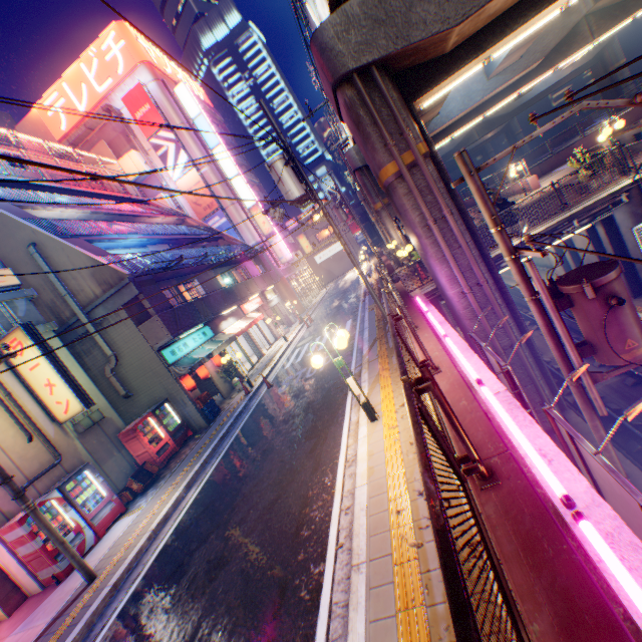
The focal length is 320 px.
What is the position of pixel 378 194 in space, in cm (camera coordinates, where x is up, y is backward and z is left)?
(915, -2316, -416)

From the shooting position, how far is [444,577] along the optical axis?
1.28 metres

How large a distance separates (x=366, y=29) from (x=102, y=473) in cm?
1664

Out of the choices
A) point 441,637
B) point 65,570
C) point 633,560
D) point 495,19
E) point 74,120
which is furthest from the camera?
point 74,120

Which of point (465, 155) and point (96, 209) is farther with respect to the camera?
point (96, 209)

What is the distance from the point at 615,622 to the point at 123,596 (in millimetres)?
8841

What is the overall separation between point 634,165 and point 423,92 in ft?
30.0

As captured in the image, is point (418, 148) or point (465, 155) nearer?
point (465, 155)

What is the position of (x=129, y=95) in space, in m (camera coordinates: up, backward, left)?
(21.79, -31.06, 18.49)

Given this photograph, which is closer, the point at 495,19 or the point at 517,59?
the point at 495,19

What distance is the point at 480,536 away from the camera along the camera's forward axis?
239 centimetres

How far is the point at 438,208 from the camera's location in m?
10.4

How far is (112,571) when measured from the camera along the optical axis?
7.66 meters

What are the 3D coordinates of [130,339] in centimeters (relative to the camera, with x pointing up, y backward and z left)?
(-82, -1427, 845)

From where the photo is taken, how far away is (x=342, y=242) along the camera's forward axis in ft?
43.1

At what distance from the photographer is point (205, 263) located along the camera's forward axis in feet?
64.2

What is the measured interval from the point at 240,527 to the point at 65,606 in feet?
15.7

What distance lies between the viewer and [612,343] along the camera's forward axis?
209 inches

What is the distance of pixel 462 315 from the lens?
37.0 ft

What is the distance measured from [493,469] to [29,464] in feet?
42.7

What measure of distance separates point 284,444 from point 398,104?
10661 millimetres

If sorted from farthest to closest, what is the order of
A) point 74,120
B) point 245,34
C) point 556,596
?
point 245,34, point 74,120, point 556,596

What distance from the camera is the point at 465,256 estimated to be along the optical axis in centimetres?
1041
